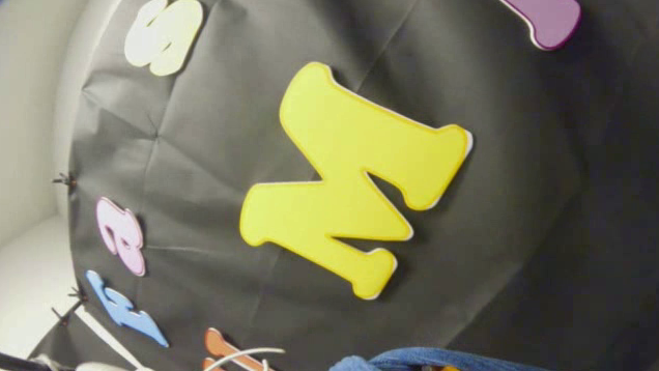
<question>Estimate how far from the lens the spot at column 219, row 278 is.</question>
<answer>around 65.1 cm</answer>
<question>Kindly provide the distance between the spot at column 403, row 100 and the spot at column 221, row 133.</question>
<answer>around 32.1 cm</answer>
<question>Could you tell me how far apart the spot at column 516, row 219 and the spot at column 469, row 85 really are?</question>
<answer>around 23.8 cm</answer>
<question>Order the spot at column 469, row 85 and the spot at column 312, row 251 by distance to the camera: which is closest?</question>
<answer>the spot at column 469, row 85</answer>
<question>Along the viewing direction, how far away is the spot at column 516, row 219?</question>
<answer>around 44.0 cm</answer>
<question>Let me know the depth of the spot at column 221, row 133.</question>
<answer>around 57.3 cm</answer>
